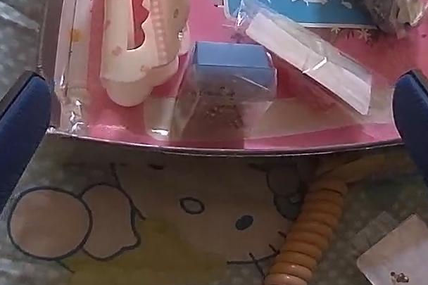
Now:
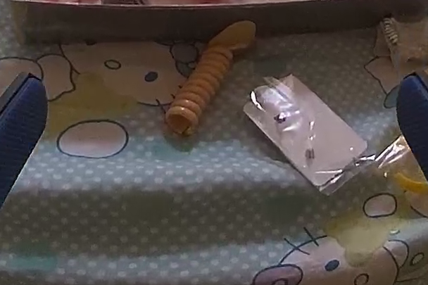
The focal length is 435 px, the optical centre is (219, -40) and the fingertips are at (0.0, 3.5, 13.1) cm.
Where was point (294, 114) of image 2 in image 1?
[412, 268]
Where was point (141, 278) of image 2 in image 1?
out of view
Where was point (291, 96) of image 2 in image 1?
[410, 242]
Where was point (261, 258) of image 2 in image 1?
out of view
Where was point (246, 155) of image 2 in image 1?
out of view
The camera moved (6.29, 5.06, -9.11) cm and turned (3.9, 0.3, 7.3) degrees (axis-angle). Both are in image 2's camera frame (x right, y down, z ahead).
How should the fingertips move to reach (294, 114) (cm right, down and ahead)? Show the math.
Match in image 1: (412, 268)
Lens distortion: too large to triangulate
Depth by eye: about 22.3 cm
Right of the camera: about 4.1 cm
Down from the camera: about 8.4 cm
From the fingertips = (right, down, depth) - fingertips = (4.1, 8.4, 22.3) - (0.0, 3.5, 13.1) = (4.1, 4.9, 9.2) cm
Between the fingers? no
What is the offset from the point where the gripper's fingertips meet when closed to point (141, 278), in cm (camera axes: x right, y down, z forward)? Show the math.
Match in image 1: out of view, so can't triangulate
Depth by eye: about 15.5 cm
Right of the camera: about -3.5 cm
Down from the camera: about 14.3 cm
From the fingertips = (right, down, depth) - fingertips = (-3.5, 14.3, 15.5) - (0.0, 3.5, 13.1) = (-3.5, 10.8, 2.4) cm
Between the fingers? no
